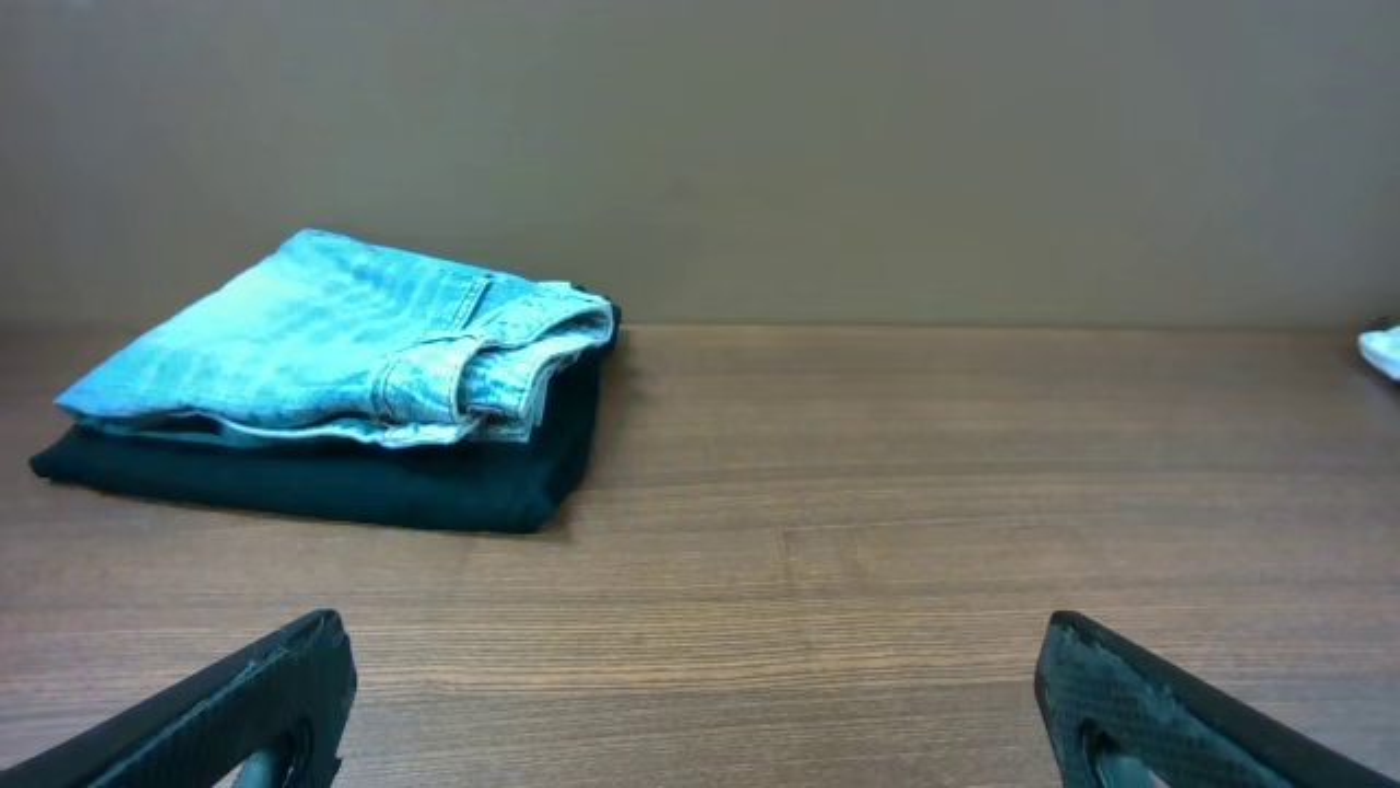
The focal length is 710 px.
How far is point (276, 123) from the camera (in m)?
0.529
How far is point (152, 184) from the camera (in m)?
0.546
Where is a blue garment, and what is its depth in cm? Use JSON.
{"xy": [397, 346], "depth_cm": 40.2}
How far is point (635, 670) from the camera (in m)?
0.306
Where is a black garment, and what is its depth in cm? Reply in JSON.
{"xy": [469, 484], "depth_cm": 37.6}
